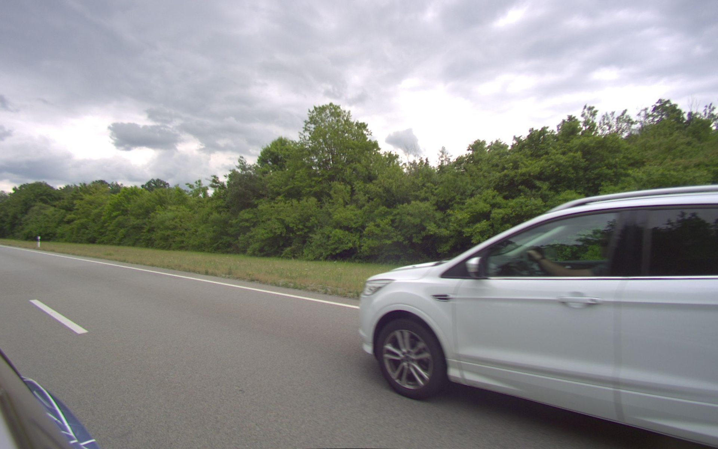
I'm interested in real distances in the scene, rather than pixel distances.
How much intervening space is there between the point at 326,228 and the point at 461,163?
9.29 metres

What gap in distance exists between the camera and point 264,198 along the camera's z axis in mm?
30146

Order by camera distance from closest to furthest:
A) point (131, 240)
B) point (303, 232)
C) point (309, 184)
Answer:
point (303, 232) < point (309, 184) < point (131, 240)

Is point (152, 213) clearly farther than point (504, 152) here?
Yes

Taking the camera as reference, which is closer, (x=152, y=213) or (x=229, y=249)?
(x=229, y=249)

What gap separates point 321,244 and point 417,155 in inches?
319

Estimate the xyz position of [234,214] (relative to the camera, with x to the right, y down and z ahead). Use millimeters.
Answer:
(-10264, -742, 32123)

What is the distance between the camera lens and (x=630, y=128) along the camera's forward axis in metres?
20.5

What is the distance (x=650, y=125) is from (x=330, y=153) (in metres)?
21.8

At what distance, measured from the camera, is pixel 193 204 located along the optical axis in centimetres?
4584

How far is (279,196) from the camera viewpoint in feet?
104

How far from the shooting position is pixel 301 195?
107 ft

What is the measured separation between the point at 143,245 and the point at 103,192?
37.8 m

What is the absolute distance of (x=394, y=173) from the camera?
76.8 ft

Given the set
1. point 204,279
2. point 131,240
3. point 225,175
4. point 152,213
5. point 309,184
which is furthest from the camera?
point 131,240

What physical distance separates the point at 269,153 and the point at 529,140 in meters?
24.9

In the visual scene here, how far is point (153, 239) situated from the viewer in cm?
4105

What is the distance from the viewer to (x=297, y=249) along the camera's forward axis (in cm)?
2556

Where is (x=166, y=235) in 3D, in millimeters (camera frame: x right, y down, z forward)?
(-19731, 1240, 39294)

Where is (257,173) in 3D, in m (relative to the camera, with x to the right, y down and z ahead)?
(-9.22, -4.59, 35.67)

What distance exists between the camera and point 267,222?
29045mm

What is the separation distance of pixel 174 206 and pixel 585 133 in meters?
50.2

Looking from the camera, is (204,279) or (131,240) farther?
(131,240)
